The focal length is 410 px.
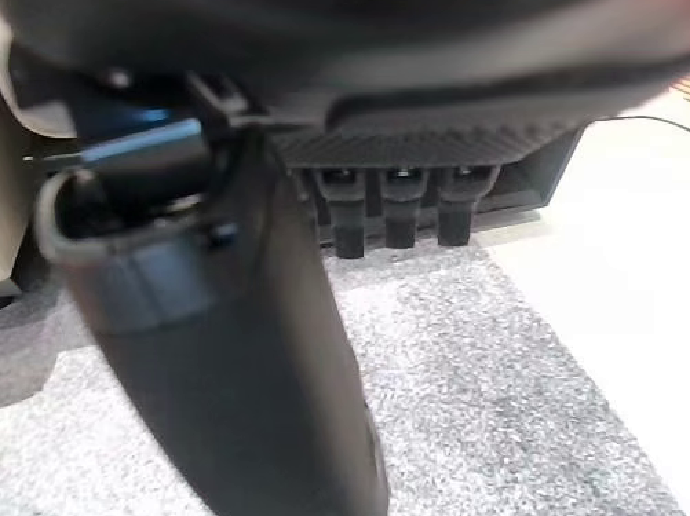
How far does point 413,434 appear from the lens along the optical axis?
426 mm

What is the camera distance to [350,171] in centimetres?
11.5

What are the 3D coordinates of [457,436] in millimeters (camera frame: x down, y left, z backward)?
(189, -119, -423)

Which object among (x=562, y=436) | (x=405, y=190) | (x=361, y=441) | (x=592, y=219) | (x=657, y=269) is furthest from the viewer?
(x=592, y=219)

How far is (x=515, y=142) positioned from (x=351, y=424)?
0.207 feet

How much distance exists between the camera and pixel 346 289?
0.568 m

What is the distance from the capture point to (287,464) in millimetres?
75

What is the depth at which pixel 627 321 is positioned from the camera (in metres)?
0.528

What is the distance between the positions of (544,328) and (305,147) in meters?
0.533

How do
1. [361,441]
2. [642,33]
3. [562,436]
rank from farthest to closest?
[562,436]
[361,441]
[642,33]

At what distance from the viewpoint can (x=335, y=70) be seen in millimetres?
51

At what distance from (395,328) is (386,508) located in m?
0.421

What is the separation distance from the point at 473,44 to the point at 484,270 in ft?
1.911

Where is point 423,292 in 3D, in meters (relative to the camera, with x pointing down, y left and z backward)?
(0.048, -0.109, -0.567)

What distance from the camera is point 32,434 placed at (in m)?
0.422

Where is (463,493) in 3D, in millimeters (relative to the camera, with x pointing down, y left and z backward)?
(229, -115, -385)

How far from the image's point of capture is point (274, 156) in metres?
0.066

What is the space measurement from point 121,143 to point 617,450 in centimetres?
52.0

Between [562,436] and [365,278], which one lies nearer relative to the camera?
[562,436]

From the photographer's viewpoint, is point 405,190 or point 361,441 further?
point 405,190

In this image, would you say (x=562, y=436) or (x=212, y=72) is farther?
(x=562, y=436)

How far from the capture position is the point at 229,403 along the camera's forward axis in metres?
0.067

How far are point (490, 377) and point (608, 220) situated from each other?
1.278ft
